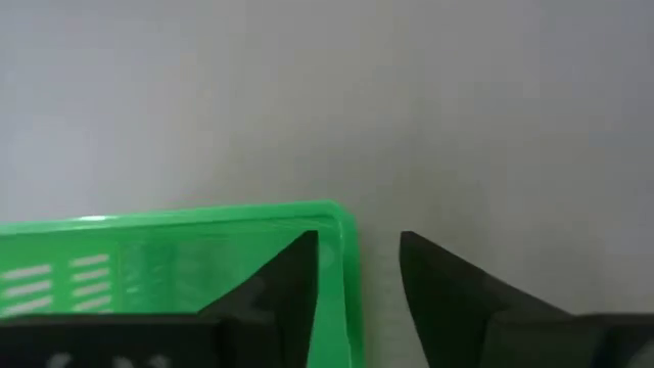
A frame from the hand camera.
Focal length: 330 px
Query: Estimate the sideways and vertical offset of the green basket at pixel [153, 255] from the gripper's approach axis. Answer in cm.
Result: 10.0 left / 3.4 down
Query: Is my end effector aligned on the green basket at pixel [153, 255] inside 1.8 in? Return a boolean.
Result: False
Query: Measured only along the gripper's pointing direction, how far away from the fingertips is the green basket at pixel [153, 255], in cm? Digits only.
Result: 4.8
